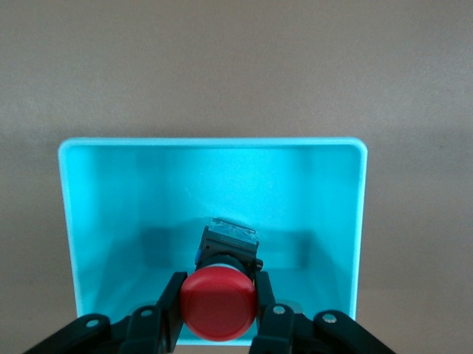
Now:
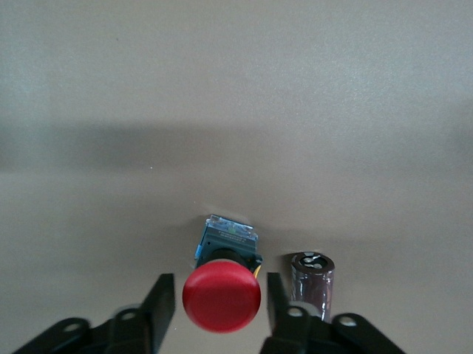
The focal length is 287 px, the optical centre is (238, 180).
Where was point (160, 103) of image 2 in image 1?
out of view
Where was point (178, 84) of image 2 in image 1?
out of view
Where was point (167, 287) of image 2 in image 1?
on the gripper
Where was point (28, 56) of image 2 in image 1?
[440, 193]
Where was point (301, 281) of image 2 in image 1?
out of view
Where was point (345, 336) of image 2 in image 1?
on the gripper
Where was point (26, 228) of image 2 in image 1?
[396, 339]
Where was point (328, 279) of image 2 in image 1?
out of view
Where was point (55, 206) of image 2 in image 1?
[429, 320]
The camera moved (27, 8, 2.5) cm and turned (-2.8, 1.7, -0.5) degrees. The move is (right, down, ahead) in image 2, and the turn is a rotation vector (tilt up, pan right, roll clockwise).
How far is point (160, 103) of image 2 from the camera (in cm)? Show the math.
Match in image 1: out of view, so can't triangulate
Depth by eye ≈ 18.7 cm
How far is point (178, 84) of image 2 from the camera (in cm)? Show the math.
Match in image 1: out of view, so can't triangulate
Depth by eye ≈ 18.5 cm
